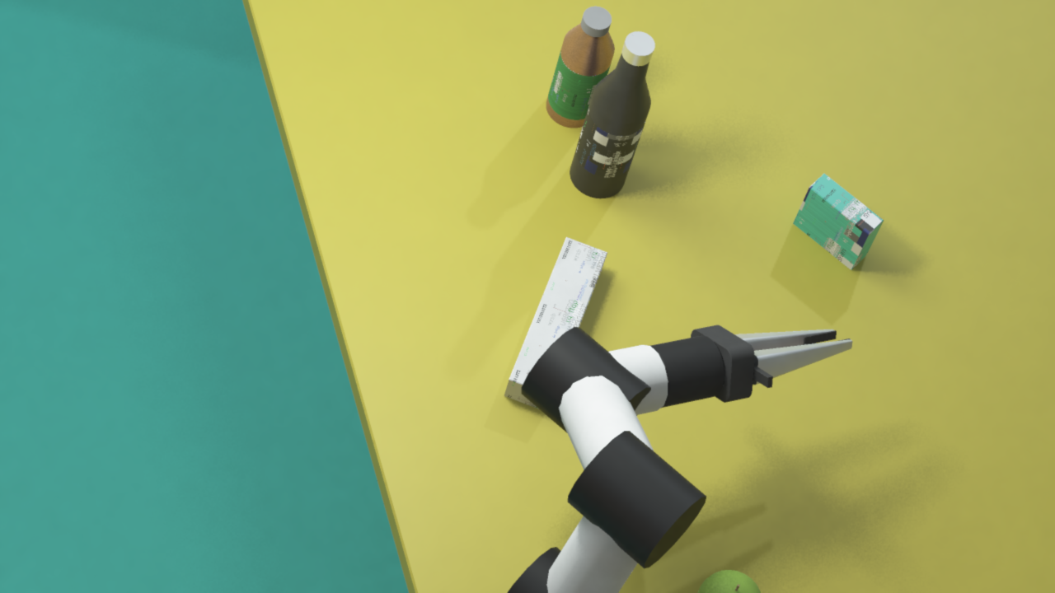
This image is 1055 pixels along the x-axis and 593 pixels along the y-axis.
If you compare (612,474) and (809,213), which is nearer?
(612,474)

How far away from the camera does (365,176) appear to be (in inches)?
106.56

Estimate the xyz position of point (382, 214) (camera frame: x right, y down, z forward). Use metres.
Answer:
(-0.151, -0.085, 2.685)

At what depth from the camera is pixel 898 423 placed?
2652 mm

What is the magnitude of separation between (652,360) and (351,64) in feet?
1.869

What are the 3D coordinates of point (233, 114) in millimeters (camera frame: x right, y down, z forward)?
(-431, -266, 3803)

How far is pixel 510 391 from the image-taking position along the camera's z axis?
2582 millimetres

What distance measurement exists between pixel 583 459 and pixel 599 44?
556 millimetres

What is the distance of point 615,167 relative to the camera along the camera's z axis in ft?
8.835

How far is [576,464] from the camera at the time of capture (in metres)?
2.565

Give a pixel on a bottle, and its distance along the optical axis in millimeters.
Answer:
(580, 67), 2695 millimeters

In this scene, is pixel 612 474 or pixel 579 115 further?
pixel 579 115

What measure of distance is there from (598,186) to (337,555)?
3.036ft

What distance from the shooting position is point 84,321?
3.580 metres

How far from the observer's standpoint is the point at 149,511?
3443mm

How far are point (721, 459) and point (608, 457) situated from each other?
0.398 m

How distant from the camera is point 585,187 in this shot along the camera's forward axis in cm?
273.0

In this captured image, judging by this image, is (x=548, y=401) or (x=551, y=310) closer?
(x=548, y=401)
